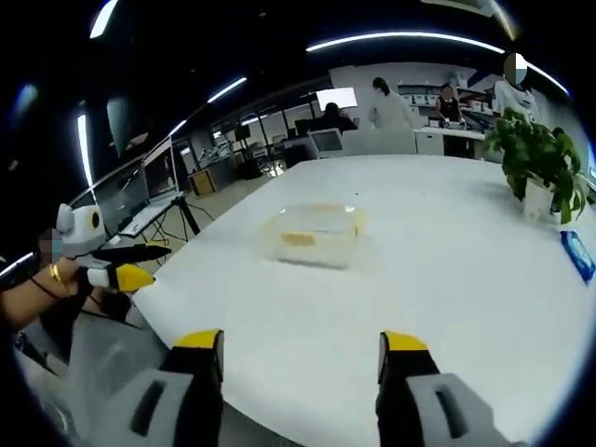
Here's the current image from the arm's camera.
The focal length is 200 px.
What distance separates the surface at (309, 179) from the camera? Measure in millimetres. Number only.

835

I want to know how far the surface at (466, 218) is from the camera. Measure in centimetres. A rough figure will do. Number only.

33

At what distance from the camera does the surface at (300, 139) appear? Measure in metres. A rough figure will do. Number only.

3.81

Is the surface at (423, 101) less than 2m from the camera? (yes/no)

no

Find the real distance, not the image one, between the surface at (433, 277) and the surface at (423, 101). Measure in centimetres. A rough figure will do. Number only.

488

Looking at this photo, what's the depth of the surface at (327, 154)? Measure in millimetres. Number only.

2267

